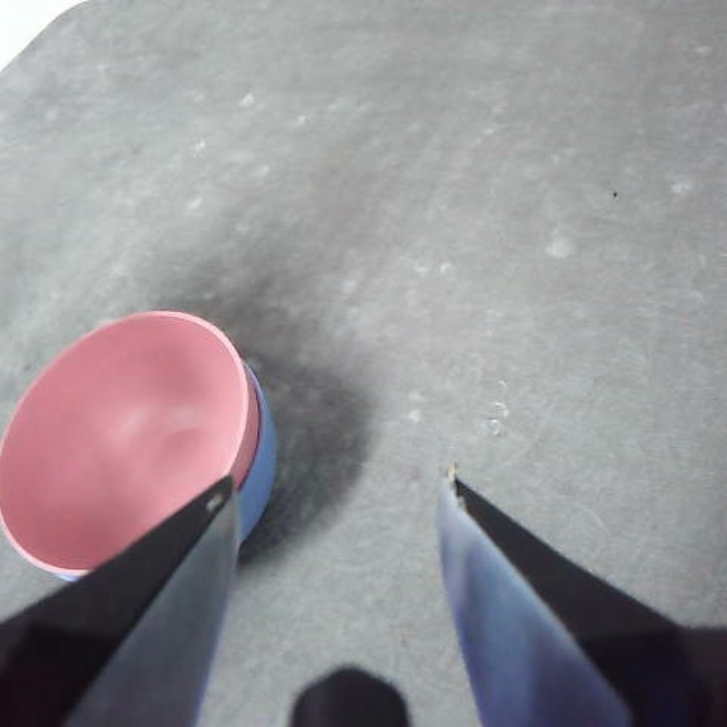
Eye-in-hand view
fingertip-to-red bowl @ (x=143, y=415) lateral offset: 4.9 inches to the left.
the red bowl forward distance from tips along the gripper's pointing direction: 11.0 inches.
